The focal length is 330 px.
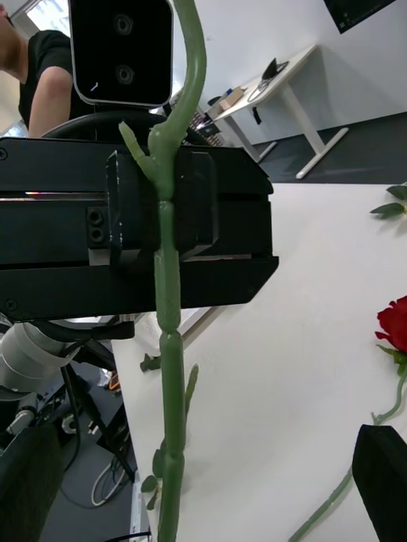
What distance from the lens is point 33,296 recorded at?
0.116 metres

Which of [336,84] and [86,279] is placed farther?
[336,84]

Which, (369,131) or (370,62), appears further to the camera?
(369,131)

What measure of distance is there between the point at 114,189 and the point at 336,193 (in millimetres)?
781

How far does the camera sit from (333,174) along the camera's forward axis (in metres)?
2.402

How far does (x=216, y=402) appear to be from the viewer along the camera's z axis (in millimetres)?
568

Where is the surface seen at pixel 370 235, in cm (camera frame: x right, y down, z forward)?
(31.1, -6.8, 60.0)

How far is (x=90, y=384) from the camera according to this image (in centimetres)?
238.1

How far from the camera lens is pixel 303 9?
7.260ft

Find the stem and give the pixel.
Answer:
[171,355]

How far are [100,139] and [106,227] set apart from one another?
0.054 m

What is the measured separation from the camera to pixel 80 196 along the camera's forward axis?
0.395 feet

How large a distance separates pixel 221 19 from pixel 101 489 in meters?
3.555

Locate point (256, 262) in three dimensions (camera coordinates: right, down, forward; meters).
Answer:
(0.024, -0.004, 0.140)

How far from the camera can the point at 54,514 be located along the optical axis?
6.160 ft

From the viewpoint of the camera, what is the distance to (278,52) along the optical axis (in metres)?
2.649

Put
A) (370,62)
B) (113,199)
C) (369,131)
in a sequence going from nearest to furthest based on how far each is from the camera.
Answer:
(113,199) < (370,62) < (369,131)

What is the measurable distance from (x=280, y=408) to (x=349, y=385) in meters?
0.104
